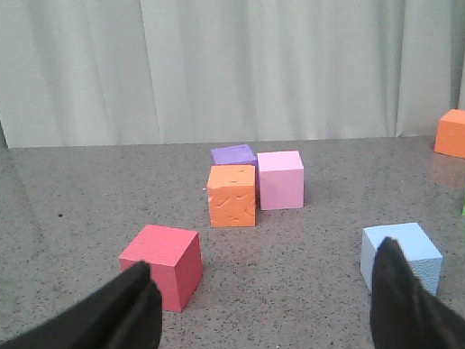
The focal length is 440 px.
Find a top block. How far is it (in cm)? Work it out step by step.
Location: (461, 128)
Endpoints: (456, 156), (464, 110)
Apparent size = sqrt((464 - 456)**2 + (156 - 110)**2) = 47 px
Actual size ~ 7.8 cm
Depth = focal length * actual size / apparent size = 440 * 7.8 / 47 = 73.0 cm
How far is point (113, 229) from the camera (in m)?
0.589
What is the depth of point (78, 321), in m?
0.077
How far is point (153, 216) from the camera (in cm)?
61.4
